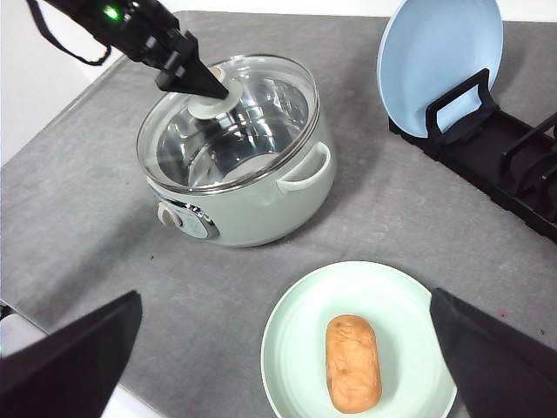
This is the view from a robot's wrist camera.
farthest of the point at (512,118) and the sage-green steamer at (262,210): the point at (512,118)
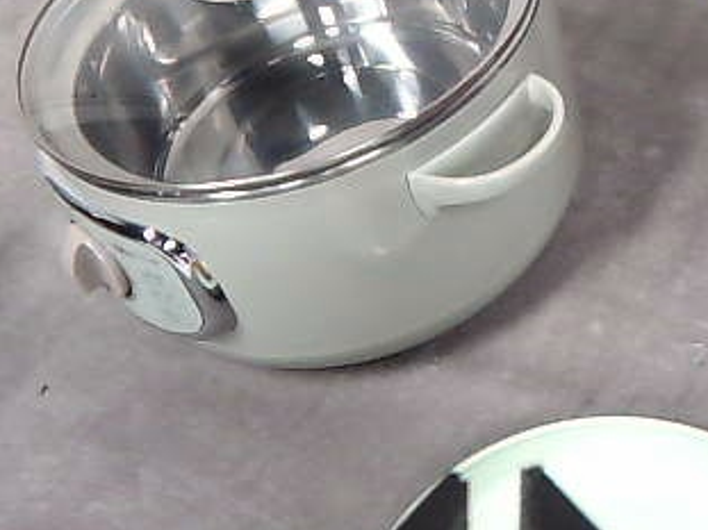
farthest of the steamer at (356,242) and the point at (180,451): the point at (180,451)
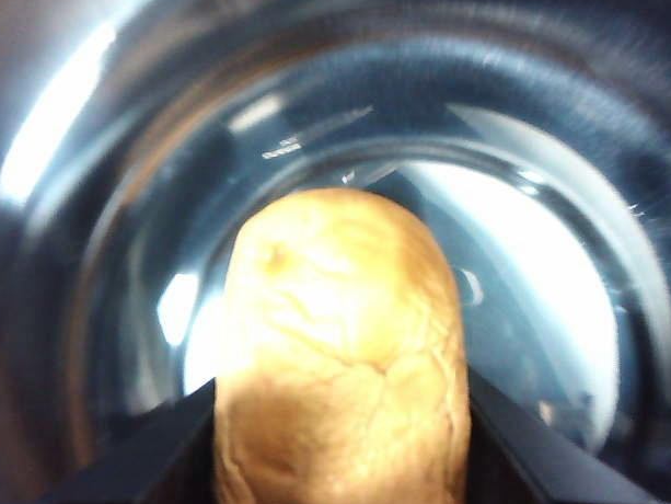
farthest of the point at (168,233) and the point at (197,394): the point at (168,233)
